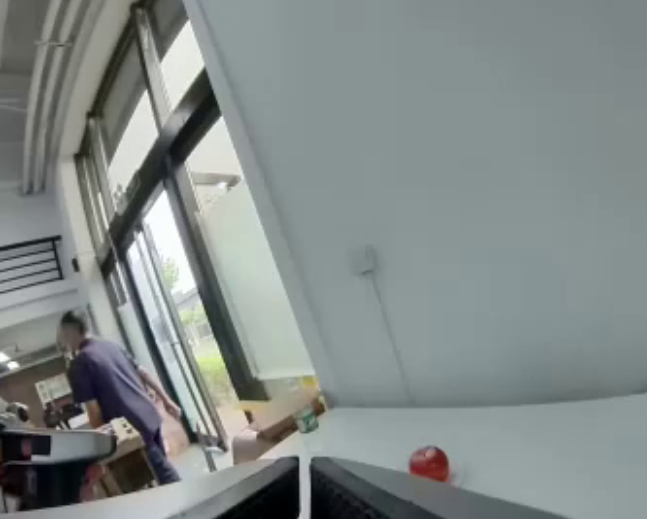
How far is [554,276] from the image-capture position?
2.112ft

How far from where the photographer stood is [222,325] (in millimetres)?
1859

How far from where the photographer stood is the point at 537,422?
50.2cm

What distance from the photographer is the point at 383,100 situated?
2.820ft

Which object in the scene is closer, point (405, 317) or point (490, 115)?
point (490, 115)

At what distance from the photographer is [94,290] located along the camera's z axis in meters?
3.351

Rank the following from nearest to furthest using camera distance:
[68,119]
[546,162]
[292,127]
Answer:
[546,162] < [292,127] < [68,119]

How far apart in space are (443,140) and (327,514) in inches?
34.59

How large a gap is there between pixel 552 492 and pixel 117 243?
379.8 cm

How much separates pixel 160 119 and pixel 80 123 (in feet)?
9.149

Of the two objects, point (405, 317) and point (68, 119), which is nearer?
point (405, 317)

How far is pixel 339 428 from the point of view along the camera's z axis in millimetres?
826

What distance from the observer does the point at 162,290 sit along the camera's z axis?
241.6 cm

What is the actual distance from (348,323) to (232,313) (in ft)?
3.656

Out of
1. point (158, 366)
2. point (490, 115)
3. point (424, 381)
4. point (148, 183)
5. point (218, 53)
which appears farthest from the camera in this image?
point (158, 366)

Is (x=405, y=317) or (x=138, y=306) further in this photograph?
(x=138, y=306)

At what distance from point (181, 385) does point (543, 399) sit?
9.399 ft

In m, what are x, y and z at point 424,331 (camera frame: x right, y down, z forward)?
(0.313, 0.214, 0.861)

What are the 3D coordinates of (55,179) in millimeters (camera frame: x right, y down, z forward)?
(-4474, -1553, 3917)

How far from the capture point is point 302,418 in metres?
0.745

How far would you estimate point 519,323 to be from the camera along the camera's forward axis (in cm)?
70.1

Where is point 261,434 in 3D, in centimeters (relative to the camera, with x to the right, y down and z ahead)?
(-22.8, 64.2, 94.7)

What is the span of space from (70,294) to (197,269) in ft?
11.677
